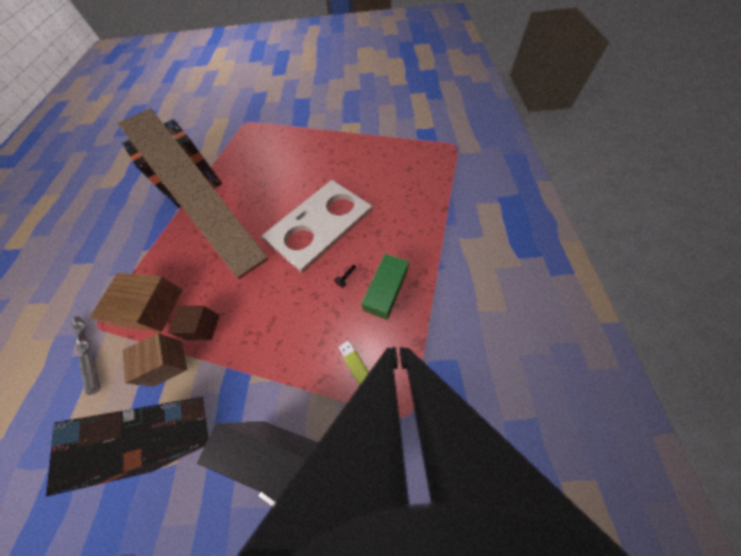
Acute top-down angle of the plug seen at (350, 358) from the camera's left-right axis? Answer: 57°.
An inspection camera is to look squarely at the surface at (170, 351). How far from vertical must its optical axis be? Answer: 90°.
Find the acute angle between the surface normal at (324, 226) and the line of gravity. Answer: 0°.
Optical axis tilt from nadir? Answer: 28°.
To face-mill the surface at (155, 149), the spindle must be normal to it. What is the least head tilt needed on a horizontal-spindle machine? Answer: 66°.
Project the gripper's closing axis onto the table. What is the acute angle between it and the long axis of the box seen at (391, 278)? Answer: 68°.
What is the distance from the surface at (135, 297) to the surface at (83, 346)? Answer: 84 mm.
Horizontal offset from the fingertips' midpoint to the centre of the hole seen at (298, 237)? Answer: 200 mm.
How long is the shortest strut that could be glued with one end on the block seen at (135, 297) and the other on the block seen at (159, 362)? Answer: 22 mm.
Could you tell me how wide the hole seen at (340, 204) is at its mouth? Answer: 38 mm.
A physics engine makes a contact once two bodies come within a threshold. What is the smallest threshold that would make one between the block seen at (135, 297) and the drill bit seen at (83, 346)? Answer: 30 mm.
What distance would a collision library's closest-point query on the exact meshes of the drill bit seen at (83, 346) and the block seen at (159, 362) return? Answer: 49 mm.
